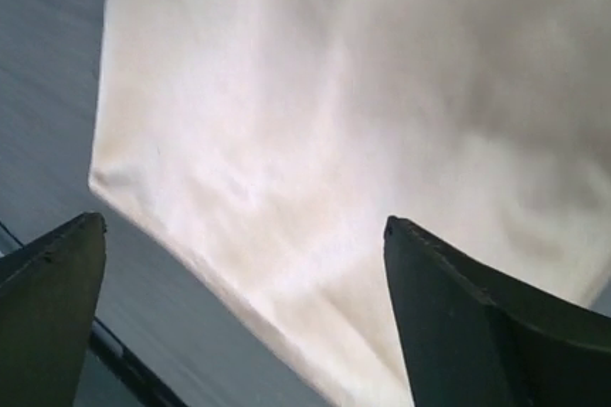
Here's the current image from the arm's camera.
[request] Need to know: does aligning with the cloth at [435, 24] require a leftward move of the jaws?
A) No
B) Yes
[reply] A
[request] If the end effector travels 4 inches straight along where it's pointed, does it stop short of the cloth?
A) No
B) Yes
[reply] A
